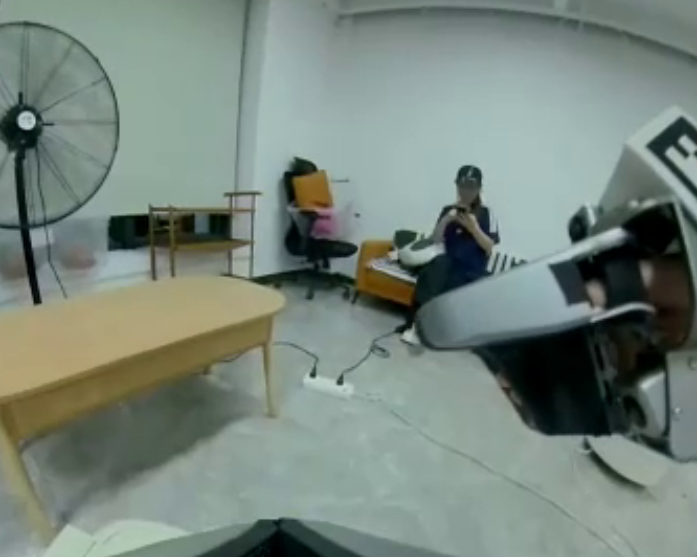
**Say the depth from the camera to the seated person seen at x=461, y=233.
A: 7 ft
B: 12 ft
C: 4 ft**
A

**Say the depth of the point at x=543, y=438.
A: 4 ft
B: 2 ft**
A

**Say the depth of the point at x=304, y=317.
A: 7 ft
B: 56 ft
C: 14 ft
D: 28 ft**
A

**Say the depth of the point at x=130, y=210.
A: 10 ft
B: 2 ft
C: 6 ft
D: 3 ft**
C

